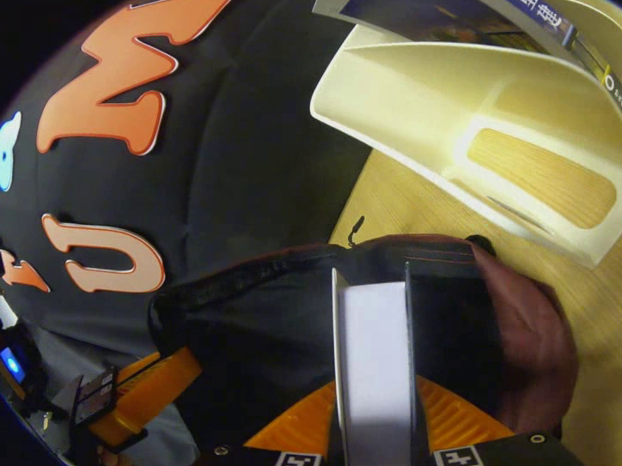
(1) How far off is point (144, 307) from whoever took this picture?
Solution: Roughly 52.6 cm
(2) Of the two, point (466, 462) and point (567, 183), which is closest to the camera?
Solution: Point (466, 462)
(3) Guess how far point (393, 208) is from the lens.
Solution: Roughly 39.8 cm
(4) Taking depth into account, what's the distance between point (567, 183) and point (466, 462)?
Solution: Roughly 24.0 cm
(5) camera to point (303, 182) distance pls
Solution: Roughly 49.2 cm
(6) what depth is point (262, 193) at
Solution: Roughly 48.0 cm
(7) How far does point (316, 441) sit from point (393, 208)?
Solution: Roughly 37.1 cm
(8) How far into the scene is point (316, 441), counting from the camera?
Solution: Roughly 7.3 cm
